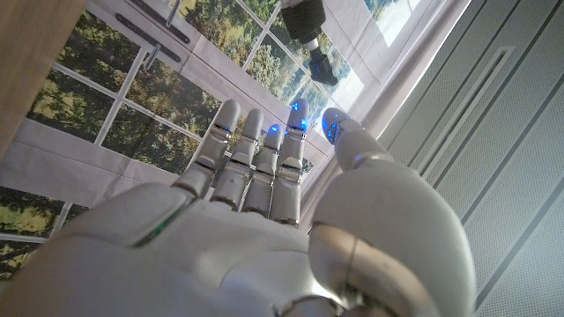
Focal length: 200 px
For this image, determine the depth of the spot at pixel <100, 13>. (Unit: inches) Just the number.
14.9
I'd like the distance from the camera to the spot at pixel <292, 204>. (Unit: inches) Just the number.
4.9
Kindly provide the distance between the spot at pixel <365, 17> and the spot at pixel <334, 21>. (Unit: inches) Just the number.
4.7
Let me know how far beyond the spot at pixel <302, 70> the spot at pixel <475, 116> sits along the viewing direction. (Unit: inches) Just the number.
23.2
